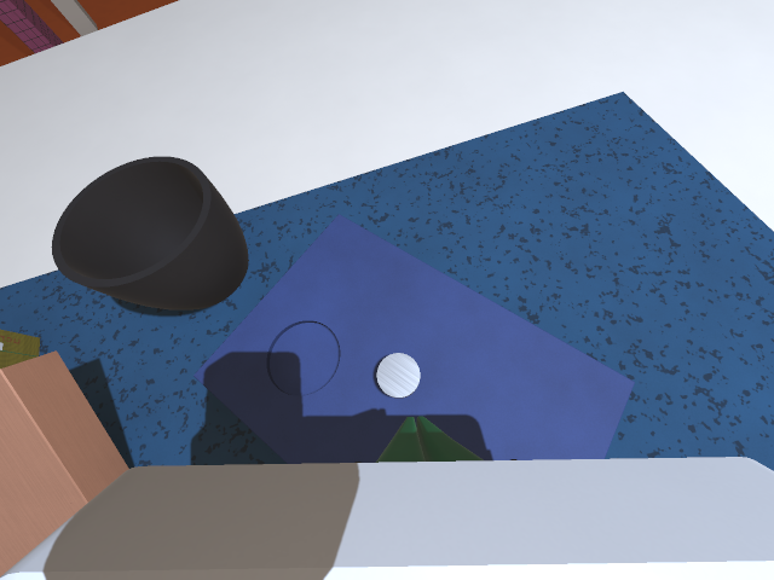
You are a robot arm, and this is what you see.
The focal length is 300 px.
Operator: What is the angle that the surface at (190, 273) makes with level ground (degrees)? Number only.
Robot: 88
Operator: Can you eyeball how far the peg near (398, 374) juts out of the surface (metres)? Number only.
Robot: 0.007
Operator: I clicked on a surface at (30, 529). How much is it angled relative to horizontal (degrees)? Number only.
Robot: 32
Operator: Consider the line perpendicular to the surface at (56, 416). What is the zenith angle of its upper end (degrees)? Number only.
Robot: 90
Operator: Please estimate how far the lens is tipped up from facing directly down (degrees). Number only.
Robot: 24
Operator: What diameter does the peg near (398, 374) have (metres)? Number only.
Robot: 0.023
